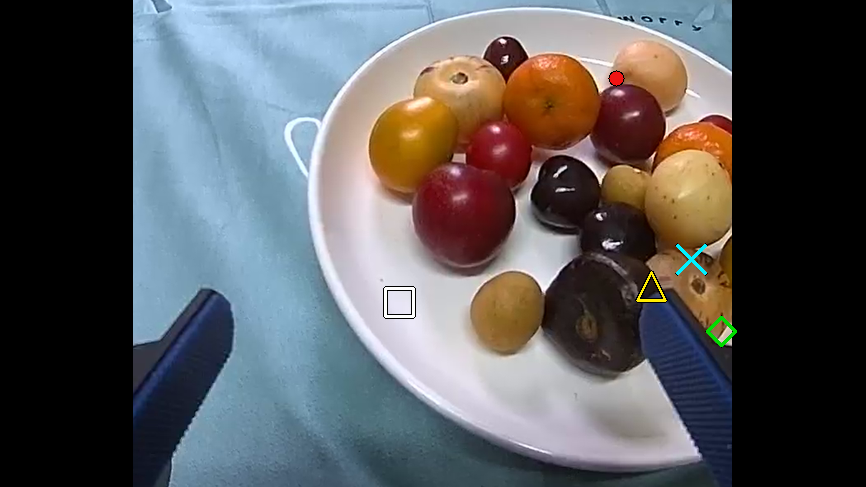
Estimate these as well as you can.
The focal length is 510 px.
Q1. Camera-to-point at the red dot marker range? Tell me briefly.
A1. Depth: 262 mm.

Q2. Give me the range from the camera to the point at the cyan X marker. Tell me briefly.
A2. I'd say 174 mm.

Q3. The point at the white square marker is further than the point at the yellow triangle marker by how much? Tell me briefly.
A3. Around 36 mm deeper.

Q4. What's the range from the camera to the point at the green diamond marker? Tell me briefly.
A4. About 168 mm.

